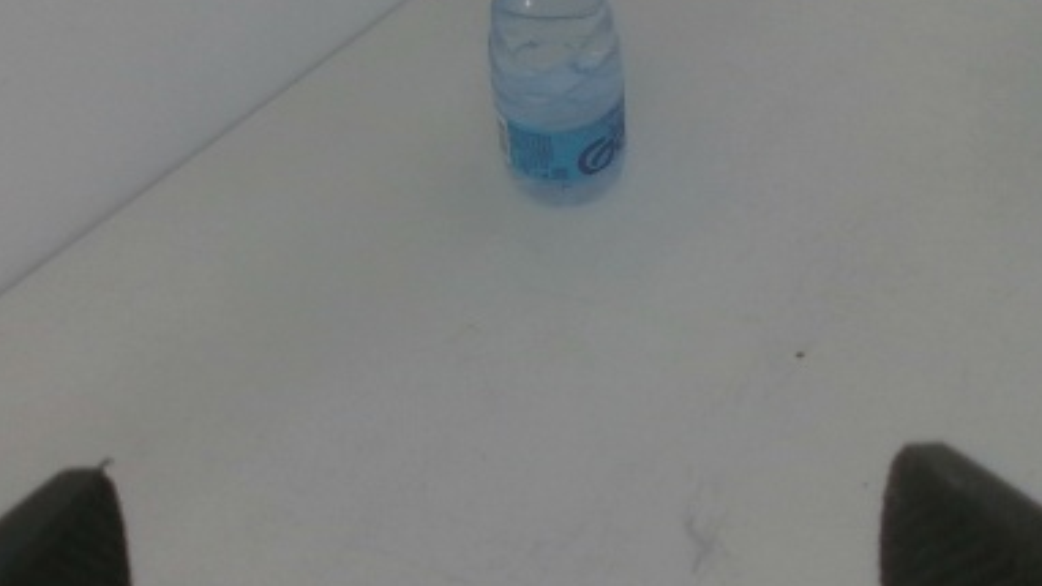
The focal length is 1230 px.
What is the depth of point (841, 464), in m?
0.529
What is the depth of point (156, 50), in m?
0.663
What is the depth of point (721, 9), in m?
0.722
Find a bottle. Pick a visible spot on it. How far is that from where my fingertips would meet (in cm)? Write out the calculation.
Where the fingertips would meet: at (515, 534), depth ≈ 11.9 cm
Bottle: at (552, 39), depth ≈ 55.8 cm
Forward = object depth - fingertip depth = 55.8 - 11.9 = 43.9 cm
Right of the fingertips ≈ 3.0 cm
Down from the fingertips ≈ -11.8 cm
Straight-line distance = √(forward² + right² + down²) = √(43.9² + 3.0² + (-11.8)²) = 45.6 cm
